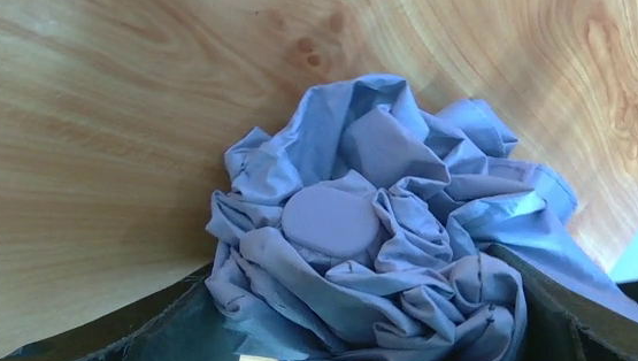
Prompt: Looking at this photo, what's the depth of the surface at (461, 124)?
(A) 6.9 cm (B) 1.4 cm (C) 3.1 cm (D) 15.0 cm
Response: (D) 15.0 cm

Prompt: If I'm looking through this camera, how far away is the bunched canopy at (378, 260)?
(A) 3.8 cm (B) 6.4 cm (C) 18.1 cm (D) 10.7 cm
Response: (D) 10.7 cm

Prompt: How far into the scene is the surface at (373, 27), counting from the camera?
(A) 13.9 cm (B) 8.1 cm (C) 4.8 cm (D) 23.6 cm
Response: (A) 13.9 cm

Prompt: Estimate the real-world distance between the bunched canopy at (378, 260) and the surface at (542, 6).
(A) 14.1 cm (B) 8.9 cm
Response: (A) 14.1 cm

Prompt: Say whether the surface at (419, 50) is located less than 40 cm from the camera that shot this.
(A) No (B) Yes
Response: (B) Yes

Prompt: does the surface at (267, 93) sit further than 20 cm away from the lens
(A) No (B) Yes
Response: (A) No

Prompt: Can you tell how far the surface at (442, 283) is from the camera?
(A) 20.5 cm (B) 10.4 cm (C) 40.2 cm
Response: (B) 10.4 cm

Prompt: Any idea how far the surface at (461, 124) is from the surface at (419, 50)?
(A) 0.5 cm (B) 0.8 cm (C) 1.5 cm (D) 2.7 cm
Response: (D) 2.7 cm

